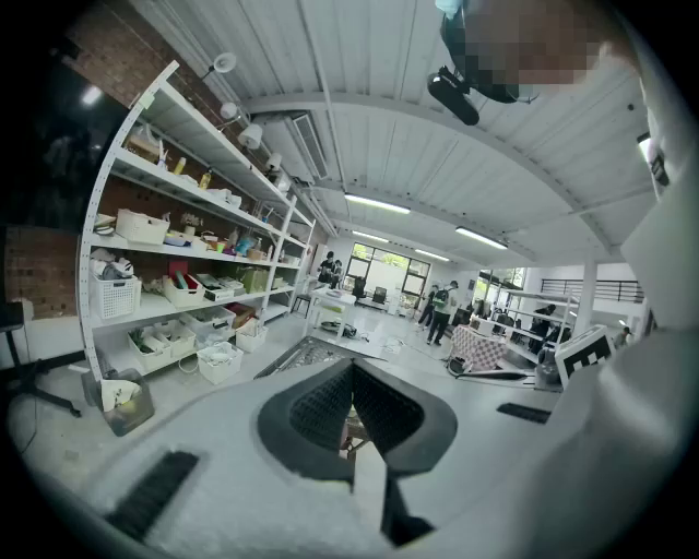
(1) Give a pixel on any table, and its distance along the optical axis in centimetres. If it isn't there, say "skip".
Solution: (297, 353), 88 cm
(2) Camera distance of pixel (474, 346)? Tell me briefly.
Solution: By my estimate, pixel (474, 346) is 218 cm from the camera.
